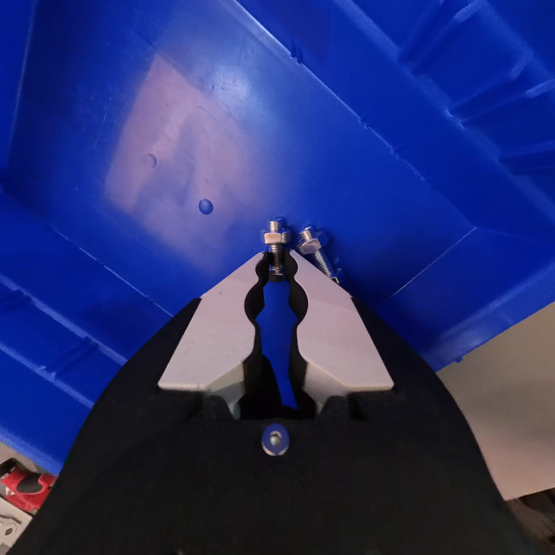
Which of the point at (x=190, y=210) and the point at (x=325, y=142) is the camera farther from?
point at (x=190, y=210)
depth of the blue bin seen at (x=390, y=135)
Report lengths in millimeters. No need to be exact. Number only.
113
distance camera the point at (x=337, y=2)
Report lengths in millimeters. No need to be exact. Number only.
72
